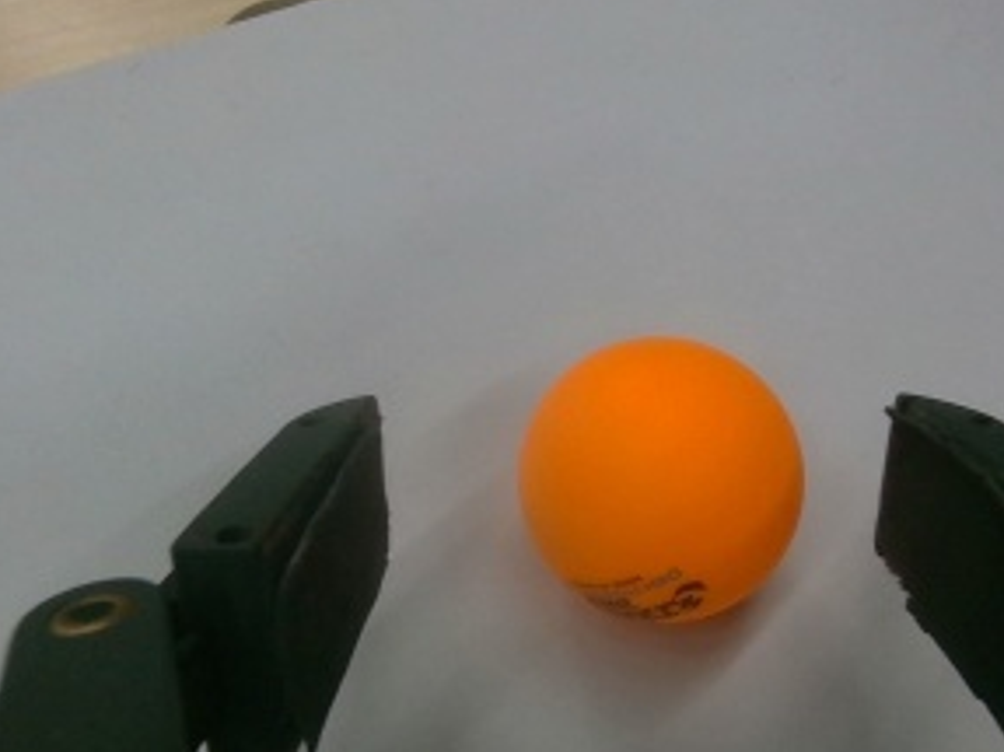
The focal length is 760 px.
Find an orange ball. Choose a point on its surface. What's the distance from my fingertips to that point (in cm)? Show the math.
Where the fingertips would meet: at (621, 449), depth ≈ 11.4 cm
Orange ball: at (662, 456), depth ≈ 9.2 cm
Forward = object depth - fingertip depth = 9.2 - 11.4 = -2.2 cm
Right of the fingertips ≈ 0.3 cm
Down from the fingertips ≈ -0.1 cm
Straight-line distance = √(forward² + right² + down²) = √((-2.2)² + 0.3² + (-0.1)²) = 2.2 cm
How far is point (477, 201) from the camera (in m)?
0.169
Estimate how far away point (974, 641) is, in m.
0.078
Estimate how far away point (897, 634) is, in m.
0.119
